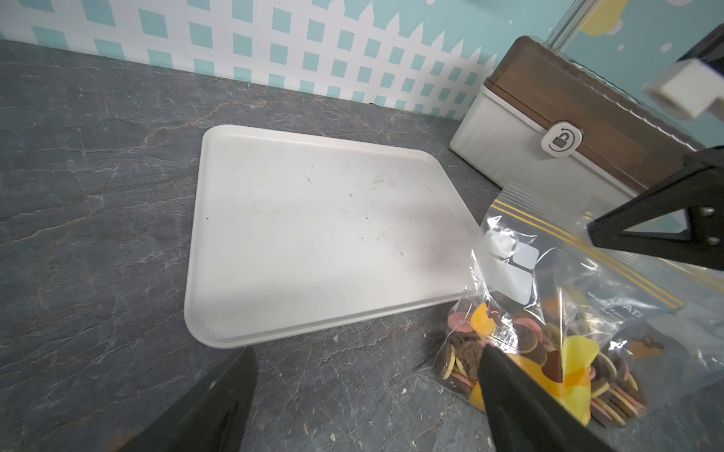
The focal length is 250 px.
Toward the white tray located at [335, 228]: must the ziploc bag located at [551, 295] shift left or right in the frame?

left

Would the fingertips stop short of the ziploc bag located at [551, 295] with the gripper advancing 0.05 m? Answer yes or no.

yes

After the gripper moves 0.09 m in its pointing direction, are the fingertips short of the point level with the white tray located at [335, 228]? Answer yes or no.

yes

